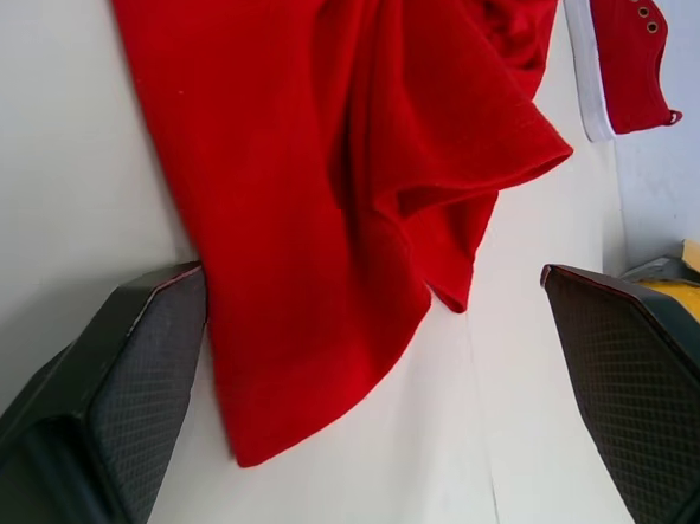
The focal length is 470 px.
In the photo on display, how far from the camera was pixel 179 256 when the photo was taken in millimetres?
90

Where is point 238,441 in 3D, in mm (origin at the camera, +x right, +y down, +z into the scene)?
(-23, 37, 94)

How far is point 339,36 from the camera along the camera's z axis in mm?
118

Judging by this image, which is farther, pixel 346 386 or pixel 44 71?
pixel 346 386

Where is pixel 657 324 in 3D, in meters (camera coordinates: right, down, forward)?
(0.044, 0.009, 0.065)

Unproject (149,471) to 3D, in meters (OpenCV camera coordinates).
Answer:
(-0.029, 0.031, 0.067)

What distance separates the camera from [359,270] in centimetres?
12.1

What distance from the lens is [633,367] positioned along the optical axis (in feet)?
0.23

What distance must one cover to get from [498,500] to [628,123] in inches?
13.35

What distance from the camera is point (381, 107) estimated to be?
0.12 metres

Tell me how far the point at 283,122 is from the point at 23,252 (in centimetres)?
5.7

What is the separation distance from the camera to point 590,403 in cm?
8.1

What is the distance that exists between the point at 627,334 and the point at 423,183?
0.06 metres

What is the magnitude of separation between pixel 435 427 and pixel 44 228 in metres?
0.12

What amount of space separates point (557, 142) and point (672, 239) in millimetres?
471

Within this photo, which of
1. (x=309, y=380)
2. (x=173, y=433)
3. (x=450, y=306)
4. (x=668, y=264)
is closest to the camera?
(x=173, y=433)

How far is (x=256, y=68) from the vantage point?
10.0 centimetres

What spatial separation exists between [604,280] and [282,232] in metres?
0.06

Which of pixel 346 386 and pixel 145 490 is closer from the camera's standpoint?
pixel 145 490

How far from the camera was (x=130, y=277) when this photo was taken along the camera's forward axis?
8.3cm

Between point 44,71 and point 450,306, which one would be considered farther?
point 450,306

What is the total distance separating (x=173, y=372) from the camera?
0.07 metres

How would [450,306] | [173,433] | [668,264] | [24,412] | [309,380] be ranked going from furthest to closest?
[668,264] → [450,306] → [309,380] → [173,433] → [24,412]
